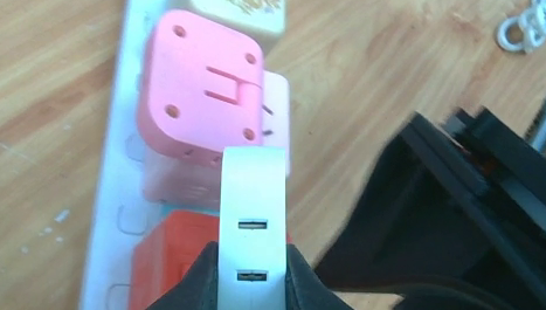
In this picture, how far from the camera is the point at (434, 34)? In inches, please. Roughly 19.6 in.
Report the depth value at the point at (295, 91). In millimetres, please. Its depth is about 387 mm.
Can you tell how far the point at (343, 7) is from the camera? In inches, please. I'd estimate 17.8 in.
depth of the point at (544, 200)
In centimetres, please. Its depth is about 14.9 cm.
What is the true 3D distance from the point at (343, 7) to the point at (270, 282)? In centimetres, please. It comes to 37.5 cm.
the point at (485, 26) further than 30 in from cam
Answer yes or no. no
